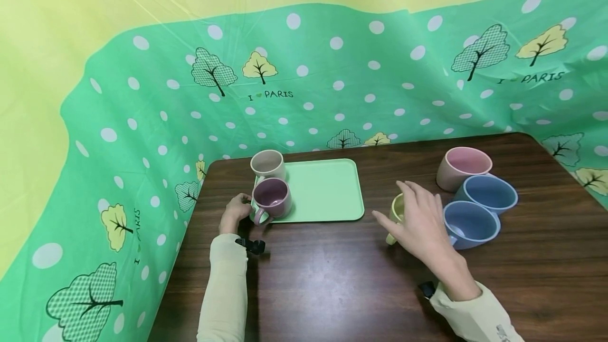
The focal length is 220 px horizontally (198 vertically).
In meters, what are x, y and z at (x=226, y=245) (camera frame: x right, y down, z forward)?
(-0.139, 0.163, 0.439)

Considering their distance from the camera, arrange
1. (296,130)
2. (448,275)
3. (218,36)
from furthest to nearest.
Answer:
1. (296,130)
2. (218,36)
3. (448,275)

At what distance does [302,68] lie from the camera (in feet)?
1.59

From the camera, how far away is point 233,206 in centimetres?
53.2

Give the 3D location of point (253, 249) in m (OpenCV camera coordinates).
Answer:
(-0.090, 0.185, 0.473)

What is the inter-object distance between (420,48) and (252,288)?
24.85 inches

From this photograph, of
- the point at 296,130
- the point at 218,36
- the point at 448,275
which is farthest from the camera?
the point at 296,130

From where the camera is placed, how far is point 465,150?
0.50m

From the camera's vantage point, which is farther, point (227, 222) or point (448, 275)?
point (227, 222)

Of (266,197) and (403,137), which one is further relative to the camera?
(403,137)

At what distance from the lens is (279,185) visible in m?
0.53

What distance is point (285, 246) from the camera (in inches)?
21.41

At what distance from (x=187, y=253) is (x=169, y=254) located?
63 mm

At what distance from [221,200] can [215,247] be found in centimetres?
24.6

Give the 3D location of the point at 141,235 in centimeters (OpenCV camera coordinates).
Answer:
(-28.2, 12.9, 40.2)

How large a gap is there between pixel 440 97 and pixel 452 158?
0.516 feet

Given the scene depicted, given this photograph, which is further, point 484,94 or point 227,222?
point 484,94

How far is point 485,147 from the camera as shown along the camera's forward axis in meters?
0.65

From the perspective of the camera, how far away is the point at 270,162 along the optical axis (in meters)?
0.61

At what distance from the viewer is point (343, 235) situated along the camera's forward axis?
0.54m

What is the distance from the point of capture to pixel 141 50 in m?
0.45

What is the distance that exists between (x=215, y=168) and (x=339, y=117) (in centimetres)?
45.3

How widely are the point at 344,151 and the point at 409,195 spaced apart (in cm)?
35.6
